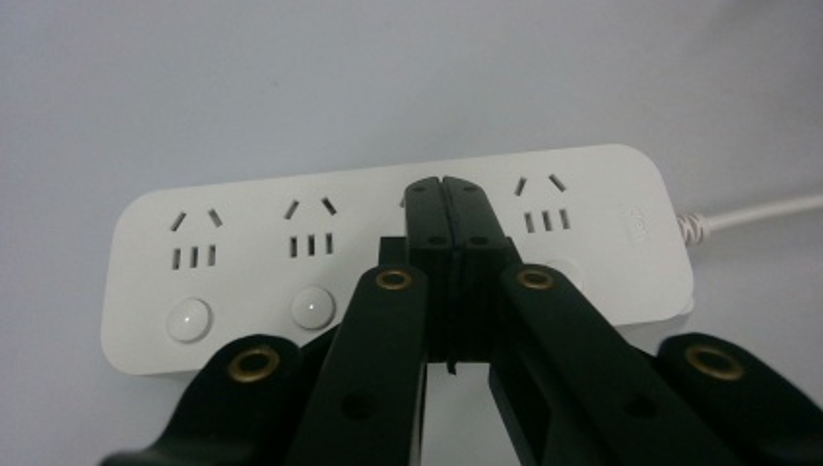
The spot occupied by the power strip seen at (241, 257) is where the round button seen at (187, 323) needs to end up; what move in the camera's left/right, up/down and forward/back directions gets it there? Report lengths in millimeters. Answer: right 15, up 22, forward 8
With the gripper camera view in mind, would the round button be wider than 29 millimetres? Write 1 for yes and 0 for no. Answer: 0
